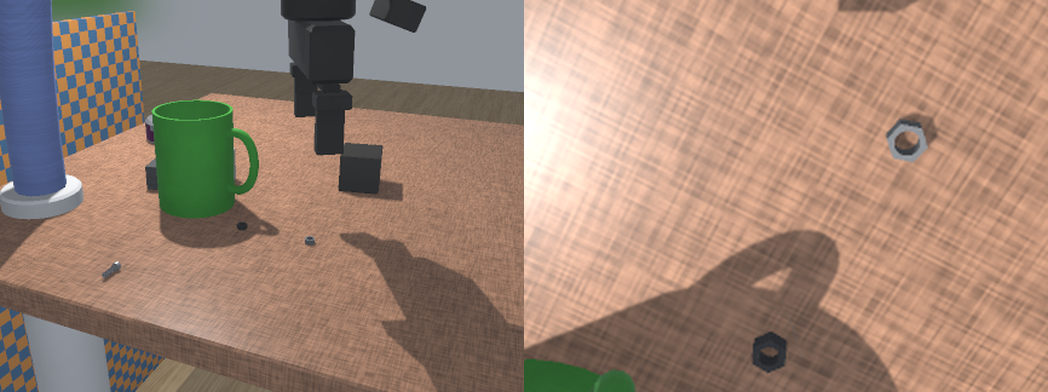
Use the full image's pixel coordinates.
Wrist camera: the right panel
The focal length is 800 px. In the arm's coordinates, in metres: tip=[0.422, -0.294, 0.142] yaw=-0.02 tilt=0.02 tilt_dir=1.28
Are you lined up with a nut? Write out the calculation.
Nut: pixel (911, 152)
Going straight down, the gripper lands at: (842, 119)
Gap right in the image ≈ 0.018 m
Gap up in the image ≈ -0.009 m
Image right, in the arm's axes = (cos(yaw), sin(yaw)) = (cos(-0.02), sin(-0.02)) = (1.000, -0.020)
Image up, in the arm's axes = (-sin(yaw), cos(yaw)) = (0.020, 1.000)
Move = gap right × image right + gap up × image up = 0.018 × (1.000, -0.020) + (-0.009) × (0.020, 1.000) = (0.018, -0.009) m
Target = tip + move = (0.422, -0.294) + (0.018, -0.009) = (0.440, -0.303) m
Distance to move = √(0.018² + (-0.009)²) = 0.02012 m
Lined up (within 0.02 m)? 0.02012 ≥ 0.02, so no
